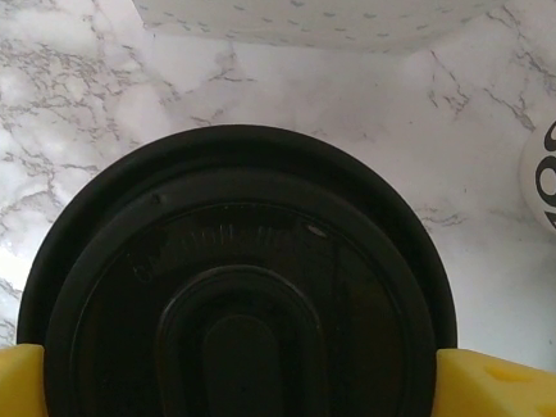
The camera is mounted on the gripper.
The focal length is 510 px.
what in-plane offset gets the end effector aligned with the takeout coffee at (x=237, y=252) in the wrist cam view
Reply in plain English. If it isn't there, say 'N/A'.

It needs 0 millimeters to the left and 21 millimeters up.

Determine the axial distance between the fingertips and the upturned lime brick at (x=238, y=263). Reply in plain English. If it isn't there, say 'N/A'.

N/A

